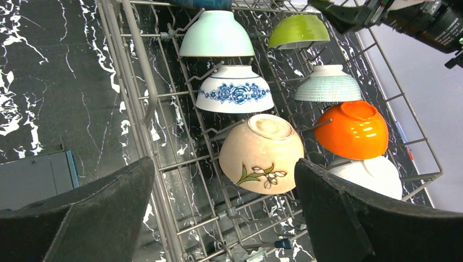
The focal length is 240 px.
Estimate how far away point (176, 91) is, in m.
0.396
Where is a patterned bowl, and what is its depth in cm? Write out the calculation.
Pixel: (233, 93)
Edge pixels: (199, 89), (269, 89)
Span in the image = 269 - 199 = 70 px
Real span ≈ 9.8 cm
Depth = focal length × real span / span in the image = 240 × 9.8 / 70 = 33.6 cm
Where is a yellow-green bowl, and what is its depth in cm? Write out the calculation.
Pixel: (300, 32)
Edge pixels: (271, 34), (326, 28)
Span in the image = √((326 - 271)² + (34 - 28)²) = 55 px
Real span ≈ 9.8 cm
Depth = focal length × real span / span in the image = 240 × 9.8 / 55 = 42.8 cm
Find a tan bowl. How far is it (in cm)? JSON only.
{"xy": [262, 149], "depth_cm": 27.5}
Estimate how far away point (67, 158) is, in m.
0.265
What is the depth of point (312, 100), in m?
0.386
